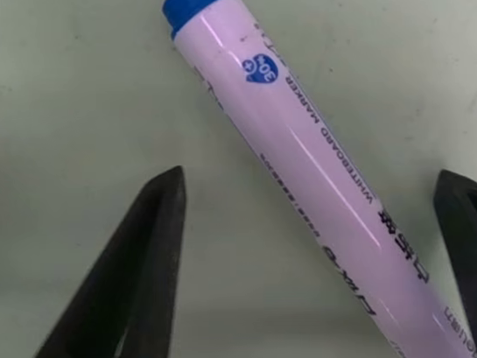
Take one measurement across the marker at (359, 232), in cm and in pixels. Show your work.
True size ≈ 1.5 cm
Opposite edges: (327, 256), (387, 214)
Size in pixels = √((387 - 327)² + (256 - 214)²) = 73 px
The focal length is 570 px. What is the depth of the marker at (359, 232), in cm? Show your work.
Depth = focal length · true size / size in pixels = 570 · 1.5 / 73 = 11.7 cm
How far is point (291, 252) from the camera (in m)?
0.13
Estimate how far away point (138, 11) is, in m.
0.13
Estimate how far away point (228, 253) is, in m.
0.13
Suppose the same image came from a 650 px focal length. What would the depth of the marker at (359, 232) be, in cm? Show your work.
Depth = focal length · true size / size in pixels = 650 · 1.5 / 73 = 13.4 cm
